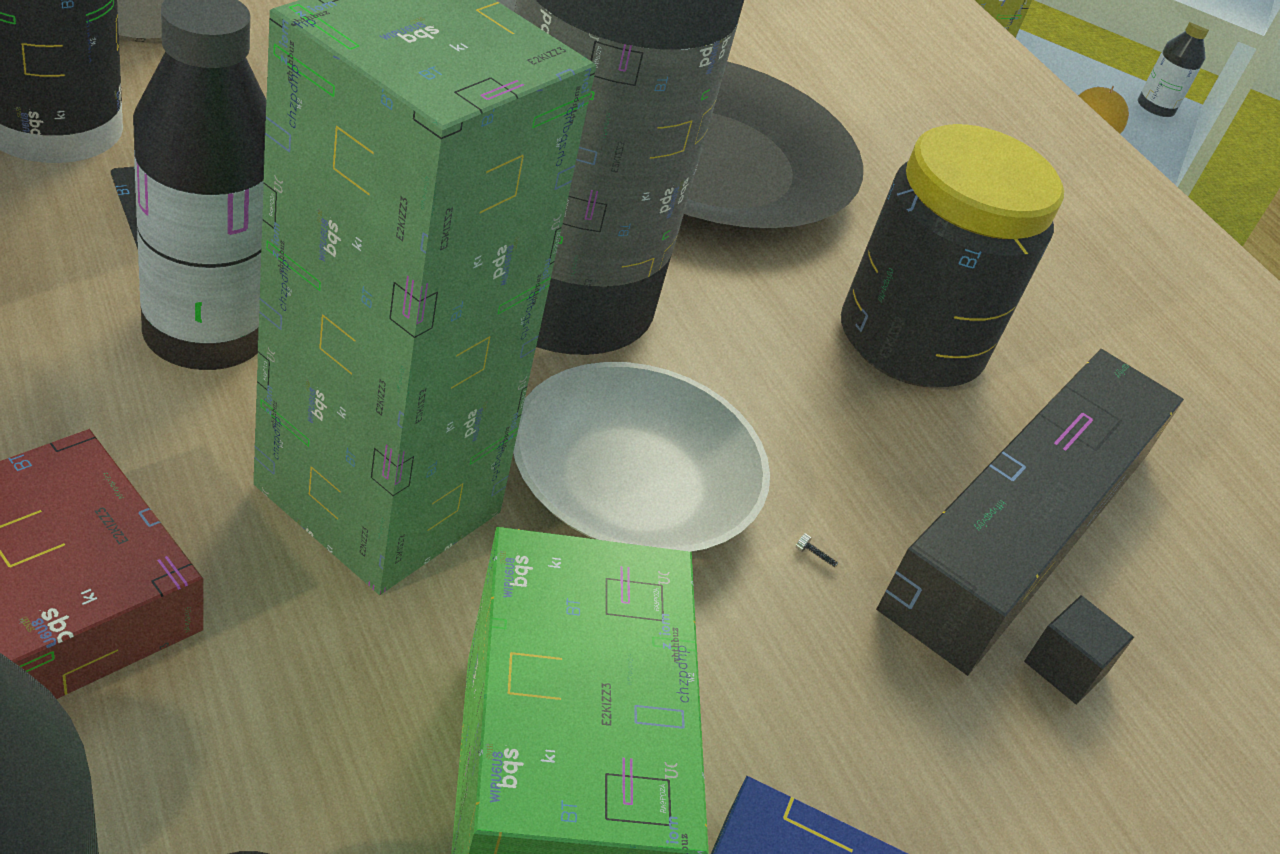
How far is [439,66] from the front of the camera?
0.40m

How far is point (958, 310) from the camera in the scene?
2.062 feet

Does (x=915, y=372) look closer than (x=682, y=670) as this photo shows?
No

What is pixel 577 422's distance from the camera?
59.3cm

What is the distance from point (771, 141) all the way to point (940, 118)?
0.13m

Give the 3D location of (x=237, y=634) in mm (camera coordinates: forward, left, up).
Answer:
(490, 140, -72)

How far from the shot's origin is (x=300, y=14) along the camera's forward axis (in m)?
0.40

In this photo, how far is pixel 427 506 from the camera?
502mm

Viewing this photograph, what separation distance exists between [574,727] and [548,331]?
0.835ft

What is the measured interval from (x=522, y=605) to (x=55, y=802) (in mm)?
212

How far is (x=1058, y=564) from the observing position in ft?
1.97

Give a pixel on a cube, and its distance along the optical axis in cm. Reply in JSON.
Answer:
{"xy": [1078, 649], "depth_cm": 53.6}

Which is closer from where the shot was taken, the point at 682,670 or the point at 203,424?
the point at 682,670

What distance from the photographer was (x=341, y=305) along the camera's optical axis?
446 millimetres

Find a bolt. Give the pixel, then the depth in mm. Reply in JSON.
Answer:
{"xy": [816, 551], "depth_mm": 571}

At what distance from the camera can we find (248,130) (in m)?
0.51

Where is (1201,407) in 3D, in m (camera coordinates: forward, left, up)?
(0.704, -0.280, 0.010)

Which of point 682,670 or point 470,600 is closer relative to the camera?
point 682,670

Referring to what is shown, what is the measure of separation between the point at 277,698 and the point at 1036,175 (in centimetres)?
38.8
